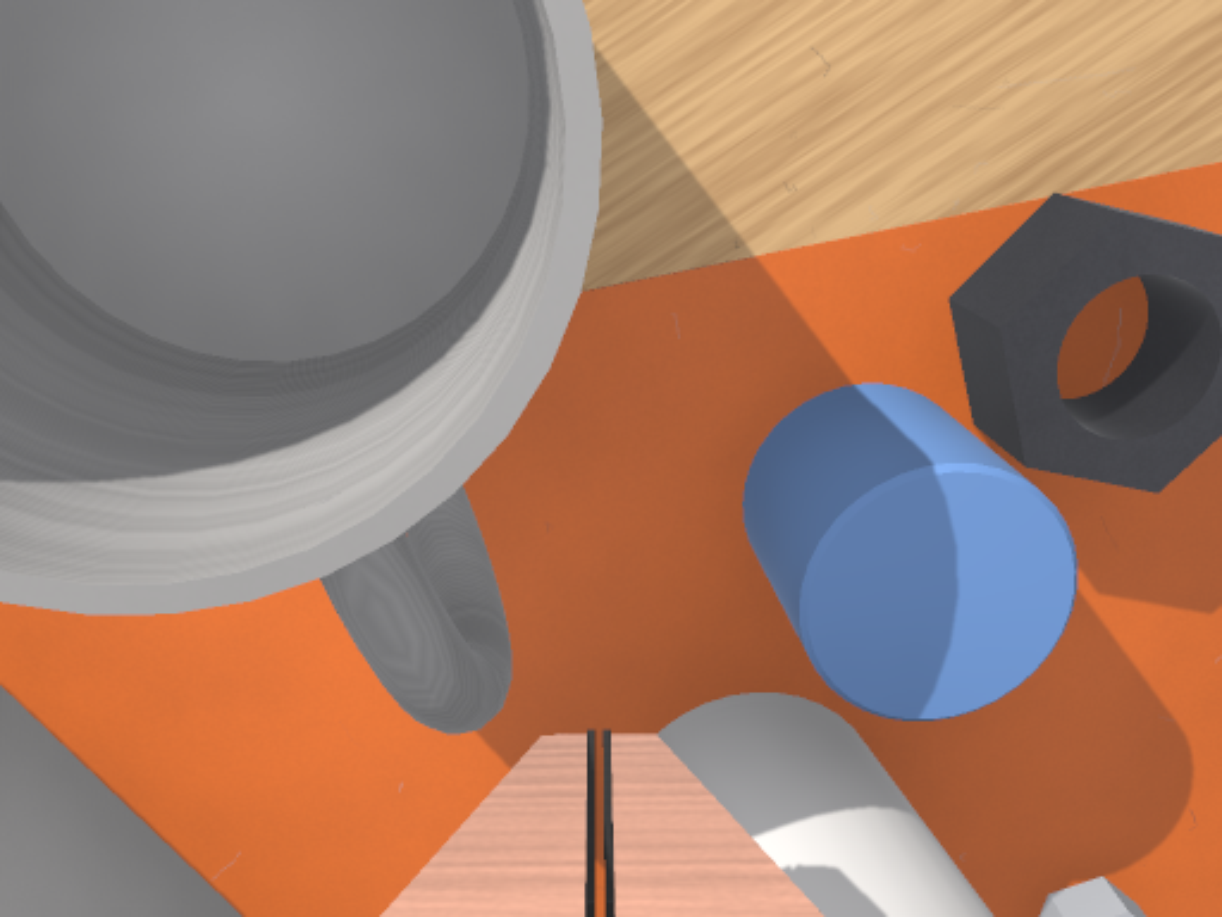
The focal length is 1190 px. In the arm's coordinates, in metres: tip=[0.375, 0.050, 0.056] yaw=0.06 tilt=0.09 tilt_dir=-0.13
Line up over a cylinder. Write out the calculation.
Cylinder: at (908, 552)
Where the gripper would land: (556, 500)
Gap right in the picture ≈ 0.044 m
Gap up in the picture ≈ 0.006 m (as if seen from straight overhead; perspective puts the point's pixel below the landing spot)
Picture right, in the arm's axes = (cos(yaw), sin(yaw)) = (cos(0.06), sin(0.06)) = (0.998, 0.060)
Picture up, in the arm's axes = (-sin(yaw), cos(yaw)) = (-0.060, 0.998)
Move = gap right · picture right + gap up · picture up = 0.044 · (0.998, 0.060) + 0.006 · (-0.060, 0.998) = (0.044, 0.009) m
Target = tip + move = (0.375, 0.050) + (0.044, 0.009) = (0.419, 0.059) m
Length of the move = √(0.044² + 0.009²) = 0.045 m
Already lined up (within 0.02 m)? 0.045 ≥ 0.02, so no
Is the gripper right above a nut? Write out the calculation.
Nut: at (1034, 316)
Where the gripper would land: (556, 500)
Gap right in the picture ≈ 0.067 m
Gap up in the picture ≈ 0.034 m
Picture right, in the arm's axes = (cos(yaw), sin(yaw)) = (cos(0.06), sin(0.06)) = (0.998, 0.060)
Picture up, in the arm's axes = (-sin(yaw), cos(yaw)) = (-0.060, 0.998)
Move = gap right · picture right + gap up · picture up = 0.067 · (0.998, 0.060) + 0.034 · (-0.060, 0.998) = (0.065, 0.038) m
Target = tip + move = (0.375, 0.050) + (0.065, 0.038) = (0.440, 0.088) m
Length of the move = √(0.065² + 0.038²) = 0.075 m
Lined up (within 0.02 m)? 0.075 ≥ 0.02, so no
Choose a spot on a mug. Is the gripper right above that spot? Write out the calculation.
Mug: at (285, 306)
Where the gripper would land: (556, 500)
Gap right in the picture ≈ -0.040 m
Gap up in the picture ≈ 0.034 m
Picture right, in the arm's axes = (cos(yaw), sin(yaw)) = (cos(0.06), sin(0.06)) = (0.998, 0.060)
Picture up, in the arm's axes = (-sin(yaw), cos(yaw)) = (-0.060, 0.998)
Move = gap right · picture right + gap up · picture up = -0.040 · (0.998, 0.060) + 0.034 · (-0.060, 0.998) = (-0.042, 0.032) m
Target = tip + move = (0.375, 0.050) + (-0.042, 0.032) = (0.333, 0.082) m
Length of the move = √((-0.042)² + 0.032²) = 0.053 m
Lined up (within 0.02 m)? 0.053 ≥ 0.02, so no
